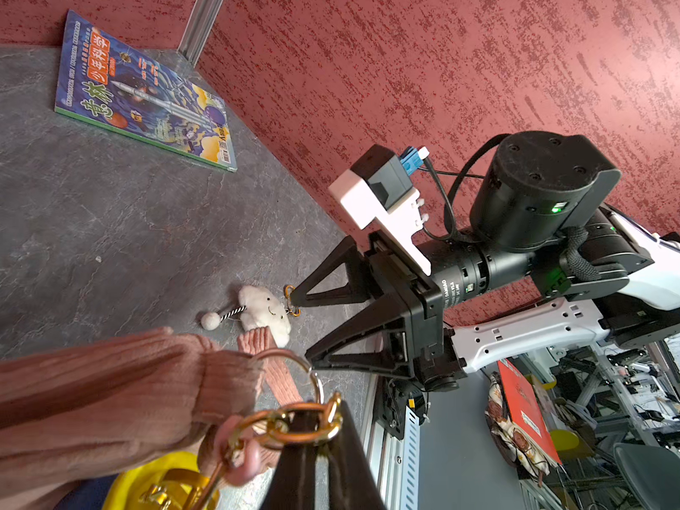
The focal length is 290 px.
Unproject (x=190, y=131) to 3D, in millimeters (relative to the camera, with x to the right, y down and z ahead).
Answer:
(-273, -211, 503)

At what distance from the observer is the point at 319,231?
0.660 metres

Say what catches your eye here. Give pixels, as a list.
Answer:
- gold chain links [296,426]

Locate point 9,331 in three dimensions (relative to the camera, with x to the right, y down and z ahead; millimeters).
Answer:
(-290, 63, 233)

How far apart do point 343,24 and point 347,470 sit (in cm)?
70.5

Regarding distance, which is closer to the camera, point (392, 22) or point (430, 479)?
point (430, 479)

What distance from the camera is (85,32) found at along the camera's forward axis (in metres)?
0.418

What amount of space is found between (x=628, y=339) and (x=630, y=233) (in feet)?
0.575

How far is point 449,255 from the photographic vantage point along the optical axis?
242 mm

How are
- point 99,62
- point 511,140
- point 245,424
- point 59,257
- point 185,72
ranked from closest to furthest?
1. point 245,424
2. point 511,140
3. point 59,257
4. point 99,62
5. point 185,72

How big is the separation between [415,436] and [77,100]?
29.04 inches

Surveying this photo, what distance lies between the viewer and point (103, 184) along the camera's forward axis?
354 mm

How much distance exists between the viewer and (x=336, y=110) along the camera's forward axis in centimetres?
66.1

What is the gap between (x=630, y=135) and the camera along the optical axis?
0.562 m

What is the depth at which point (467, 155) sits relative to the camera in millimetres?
642

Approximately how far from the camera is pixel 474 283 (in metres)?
0.242

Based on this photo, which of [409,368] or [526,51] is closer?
[409,368]

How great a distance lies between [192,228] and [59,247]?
0.154 metres
